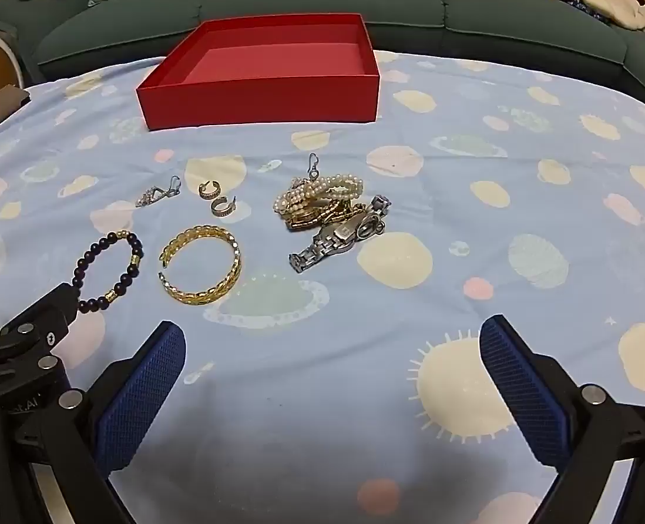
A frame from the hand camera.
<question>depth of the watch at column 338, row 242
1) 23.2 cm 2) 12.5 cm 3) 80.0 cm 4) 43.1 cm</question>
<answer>1</answer>
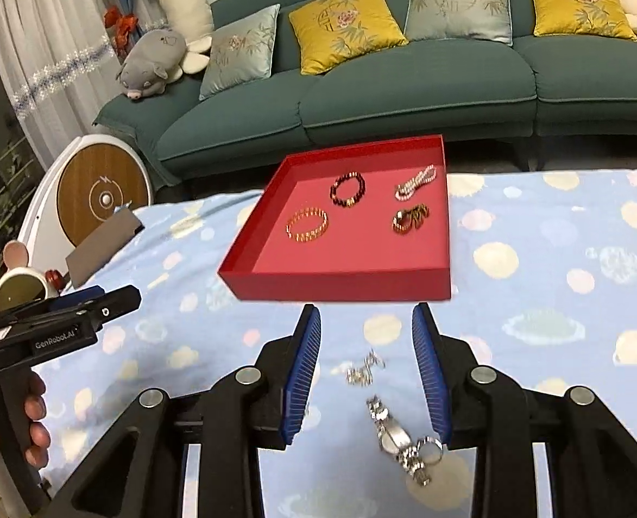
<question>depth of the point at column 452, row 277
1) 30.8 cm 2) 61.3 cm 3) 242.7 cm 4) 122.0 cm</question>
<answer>1</answer>
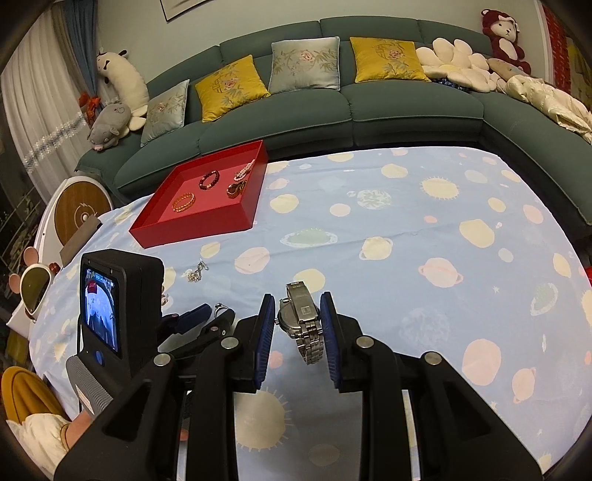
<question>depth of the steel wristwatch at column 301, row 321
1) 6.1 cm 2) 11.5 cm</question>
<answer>2</answer>
